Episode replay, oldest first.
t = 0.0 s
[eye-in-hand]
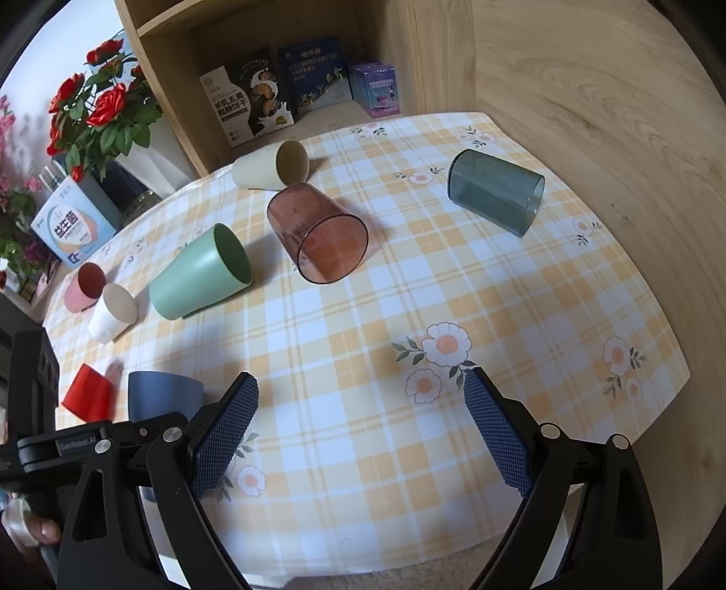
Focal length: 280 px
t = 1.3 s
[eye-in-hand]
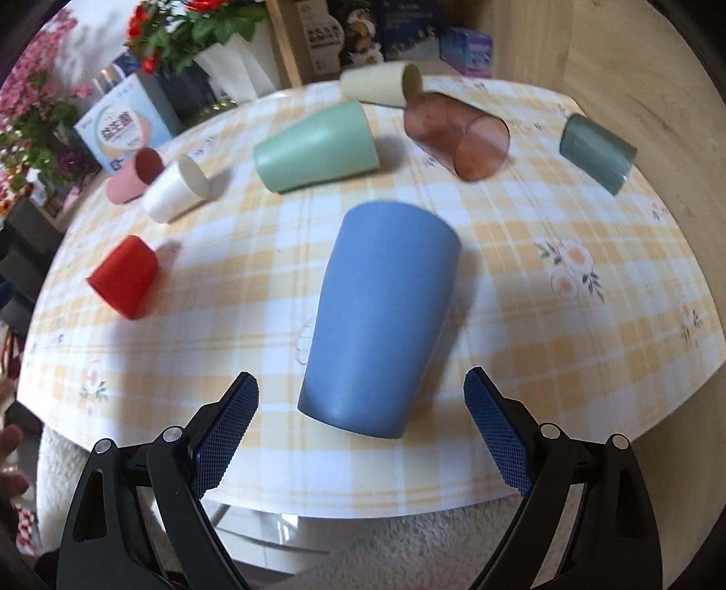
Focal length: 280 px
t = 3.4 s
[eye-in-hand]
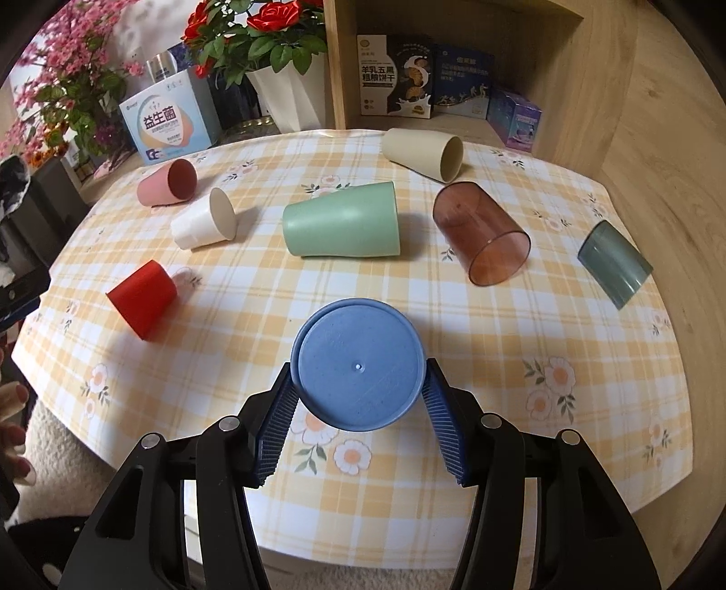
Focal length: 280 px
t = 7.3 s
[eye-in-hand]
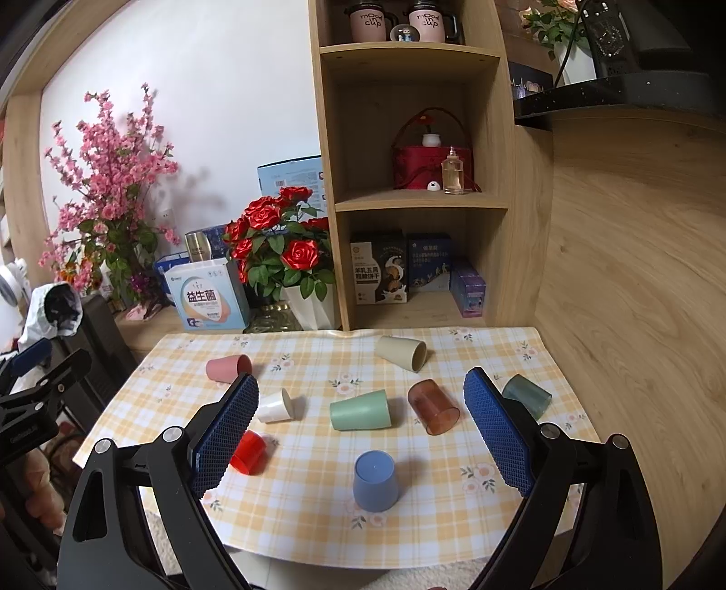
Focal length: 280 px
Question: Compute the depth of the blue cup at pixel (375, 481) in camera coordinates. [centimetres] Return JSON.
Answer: {"estimate_cm": 30.0}

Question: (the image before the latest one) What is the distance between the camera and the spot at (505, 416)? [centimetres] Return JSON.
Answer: {"estimate_cm": 18.3}

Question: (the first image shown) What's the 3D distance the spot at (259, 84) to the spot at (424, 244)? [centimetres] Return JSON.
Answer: {"estimate_cm": 55.6}

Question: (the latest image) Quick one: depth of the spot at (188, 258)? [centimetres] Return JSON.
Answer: {"estimate_cm": 97.3}

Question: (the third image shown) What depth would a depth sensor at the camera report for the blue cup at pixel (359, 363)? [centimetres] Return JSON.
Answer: {"estimate_cm": 10.2}

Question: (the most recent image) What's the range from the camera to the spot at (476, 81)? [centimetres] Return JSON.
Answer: {"estimate_cm": 54.5}

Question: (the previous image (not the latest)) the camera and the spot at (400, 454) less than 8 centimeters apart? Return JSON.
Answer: {"estimate": false}

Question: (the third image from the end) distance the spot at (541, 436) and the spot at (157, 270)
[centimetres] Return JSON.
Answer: {"estimate_cm": 31.9}

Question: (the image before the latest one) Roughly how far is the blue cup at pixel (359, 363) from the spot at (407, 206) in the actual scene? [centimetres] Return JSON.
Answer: {"estimate_cm": 26.8}

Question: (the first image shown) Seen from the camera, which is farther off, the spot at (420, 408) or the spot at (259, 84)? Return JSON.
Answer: {"estimate": "spot at (259, 84)"}

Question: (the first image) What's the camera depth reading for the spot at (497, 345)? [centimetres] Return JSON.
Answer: {"estimate_cm": 20.1}

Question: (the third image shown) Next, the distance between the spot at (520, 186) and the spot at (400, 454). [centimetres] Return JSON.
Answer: {"estimate_cm": 40.4}

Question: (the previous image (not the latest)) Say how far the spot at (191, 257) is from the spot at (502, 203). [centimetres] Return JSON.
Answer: {"estimate_cm": 40.9}

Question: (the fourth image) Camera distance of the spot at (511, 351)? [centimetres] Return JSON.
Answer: {"estimate_cm": 62.8}

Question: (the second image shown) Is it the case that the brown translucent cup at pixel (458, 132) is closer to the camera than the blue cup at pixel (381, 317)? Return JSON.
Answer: {"estimate": false}

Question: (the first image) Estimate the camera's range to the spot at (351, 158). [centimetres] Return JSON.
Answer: {"estimate_cm": 38.2}

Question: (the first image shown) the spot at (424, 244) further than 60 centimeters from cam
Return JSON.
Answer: {"estimate": false}

